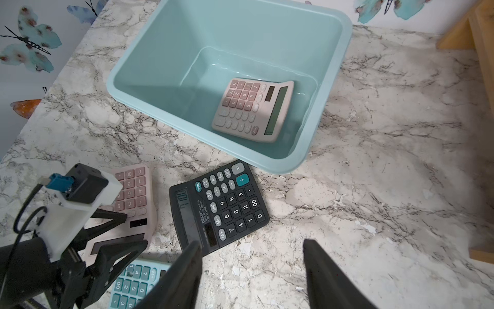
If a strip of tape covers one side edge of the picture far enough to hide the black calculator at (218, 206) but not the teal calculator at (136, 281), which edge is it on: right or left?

right

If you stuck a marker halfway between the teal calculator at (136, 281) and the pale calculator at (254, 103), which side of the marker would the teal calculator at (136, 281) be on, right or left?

left

